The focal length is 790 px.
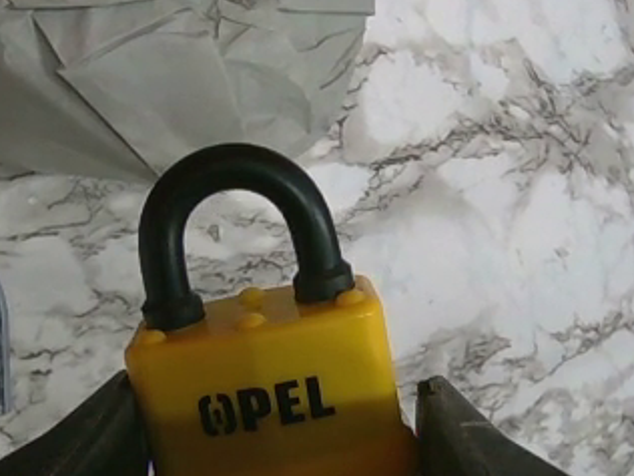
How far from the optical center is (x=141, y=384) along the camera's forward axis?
0.410ft

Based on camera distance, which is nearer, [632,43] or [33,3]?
[33,3]

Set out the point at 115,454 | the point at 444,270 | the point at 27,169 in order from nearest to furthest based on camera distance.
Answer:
the point at 115,454 < the point at 27,169 < the point at 444,270

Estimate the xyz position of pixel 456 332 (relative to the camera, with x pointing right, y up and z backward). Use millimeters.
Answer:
(73, -50, -410)

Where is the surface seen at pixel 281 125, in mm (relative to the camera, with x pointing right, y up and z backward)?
(-8, 26, -184)

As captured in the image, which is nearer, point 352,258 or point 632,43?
point 352,258

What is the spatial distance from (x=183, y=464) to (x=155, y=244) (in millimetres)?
36

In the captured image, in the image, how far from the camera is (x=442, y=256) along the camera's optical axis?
398 millimetres

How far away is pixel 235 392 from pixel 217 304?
0.02m

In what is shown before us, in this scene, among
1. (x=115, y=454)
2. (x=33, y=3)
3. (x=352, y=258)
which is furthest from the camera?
(x=352, y=258)

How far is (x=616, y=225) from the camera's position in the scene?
0.51 meters

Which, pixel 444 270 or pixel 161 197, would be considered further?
pixel 444 270

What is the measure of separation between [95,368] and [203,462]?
0.17 m

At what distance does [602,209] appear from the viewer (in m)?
0.49

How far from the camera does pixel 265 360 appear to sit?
0.406 ft

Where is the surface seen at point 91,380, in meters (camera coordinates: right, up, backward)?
(-0.081, -0.051, -0.279)

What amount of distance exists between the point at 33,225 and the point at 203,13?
13.0 cm

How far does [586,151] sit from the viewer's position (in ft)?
1.56

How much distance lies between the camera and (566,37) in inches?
17.80

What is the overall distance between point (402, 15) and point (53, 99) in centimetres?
24.5

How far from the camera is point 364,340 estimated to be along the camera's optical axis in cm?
12.5

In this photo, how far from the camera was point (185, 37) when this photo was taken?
158mm
